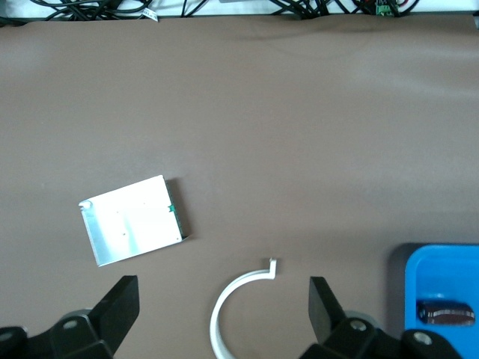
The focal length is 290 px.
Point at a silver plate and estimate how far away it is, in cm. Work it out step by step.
Position in the image: (132, 219)
Opposite edges: (88, 235), (174, 207)
Size in pixels = √((174 − 88)² + (235 − 207)²) = 90 px
Real size ≈ 13.3 cm
Depth = focal length × real size ÷ size in pixels = 290 × 13.3 ÷ 90 = 42.9 cm
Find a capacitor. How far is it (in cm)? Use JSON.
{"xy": [445, 312], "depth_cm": 38.9}
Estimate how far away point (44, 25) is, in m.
0.467
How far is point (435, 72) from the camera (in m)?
0.420
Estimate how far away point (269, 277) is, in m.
0.409
